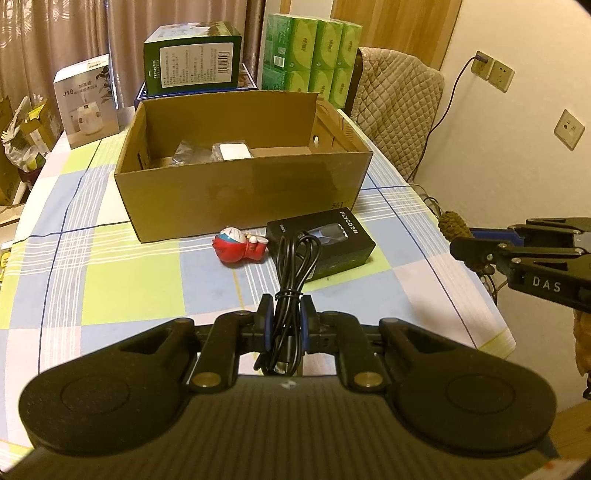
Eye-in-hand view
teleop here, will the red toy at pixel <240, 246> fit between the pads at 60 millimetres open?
yes
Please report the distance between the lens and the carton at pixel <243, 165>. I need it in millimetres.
309 millimetres
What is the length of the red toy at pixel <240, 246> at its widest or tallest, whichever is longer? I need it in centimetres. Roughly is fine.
7 centimetres
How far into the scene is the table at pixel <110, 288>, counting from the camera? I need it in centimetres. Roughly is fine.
31 centimetres
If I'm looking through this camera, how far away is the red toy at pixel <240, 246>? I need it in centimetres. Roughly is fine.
34 centimetres
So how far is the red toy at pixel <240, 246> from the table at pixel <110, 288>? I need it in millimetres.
188 millimetres
